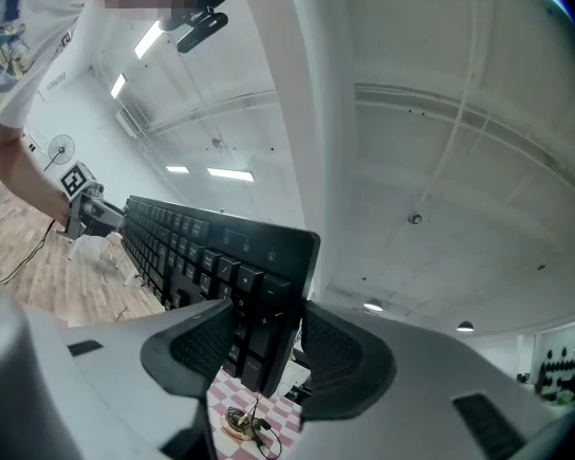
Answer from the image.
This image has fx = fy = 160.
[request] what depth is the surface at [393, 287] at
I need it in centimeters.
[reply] 471.1
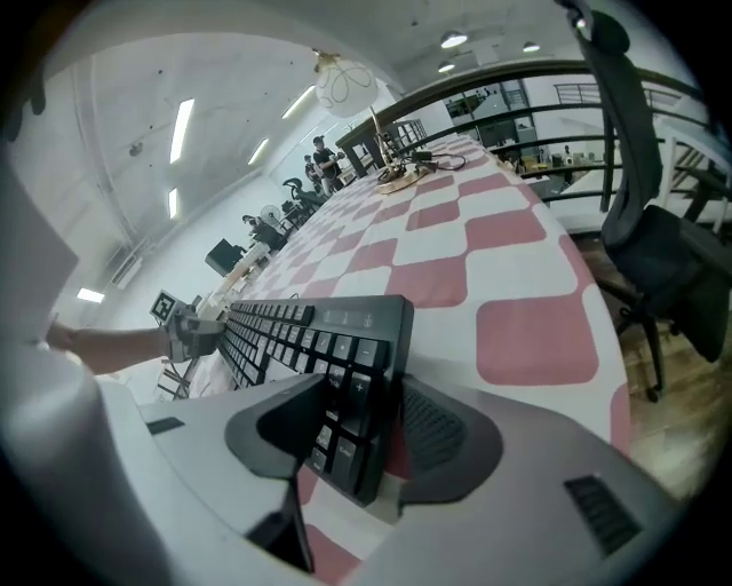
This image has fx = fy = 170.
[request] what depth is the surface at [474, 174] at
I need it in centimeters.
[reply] 26.9
